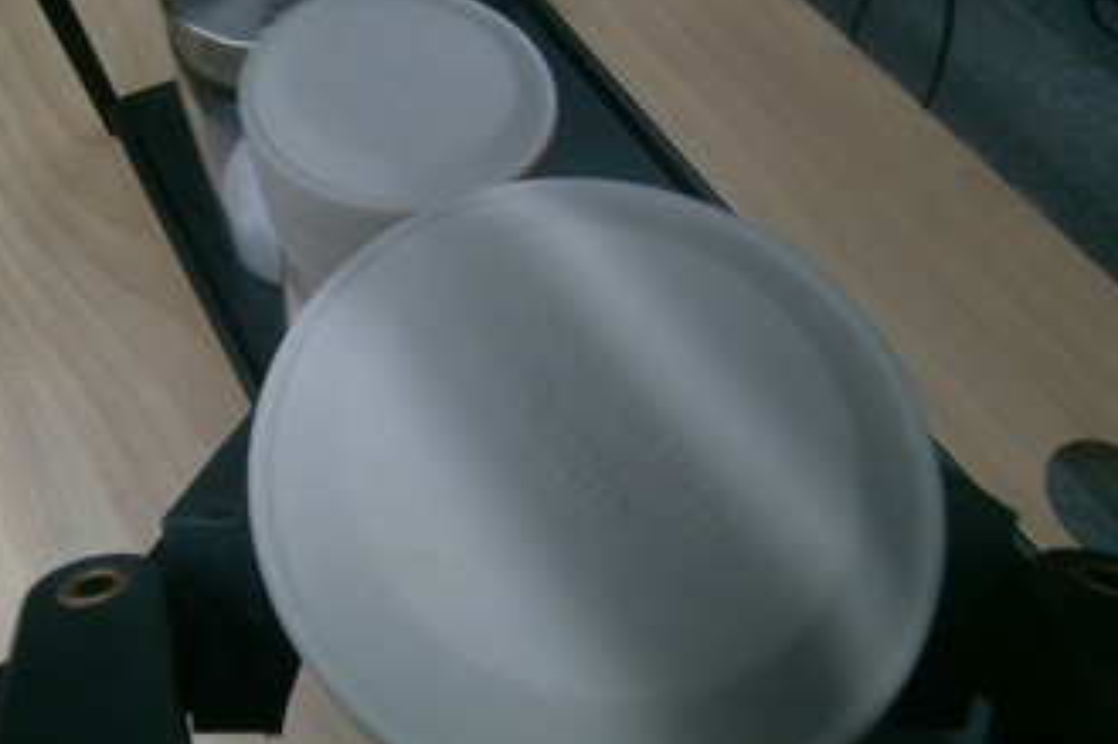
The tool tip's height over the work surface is 0.134 metres.
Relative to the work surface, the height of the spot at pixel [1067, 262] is 0.000 metres.
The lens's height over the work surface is 0.238 metres.
